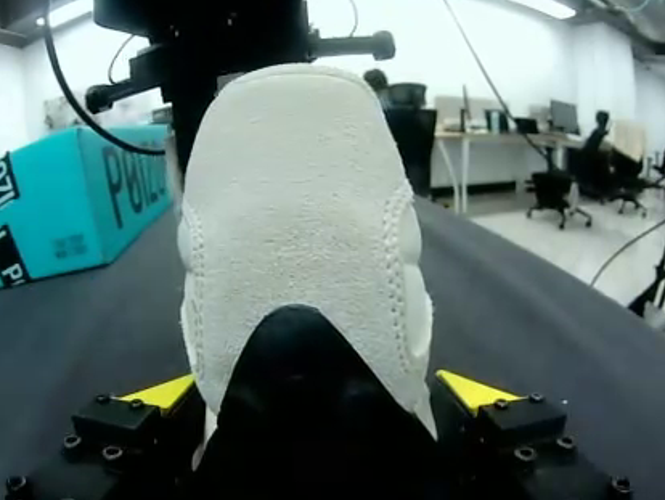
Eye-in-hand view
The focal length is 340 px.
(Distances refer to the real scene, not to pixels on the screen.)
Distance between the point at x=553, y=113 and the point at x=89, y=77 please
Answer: 5.25 m.
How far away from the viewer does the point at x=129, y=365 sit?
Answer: 0.16 m.
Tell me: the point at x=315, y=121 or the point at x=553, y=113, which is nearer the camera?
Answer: The point at x=315, y=121.
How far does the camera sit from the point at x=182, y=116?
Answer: 0.14 m.
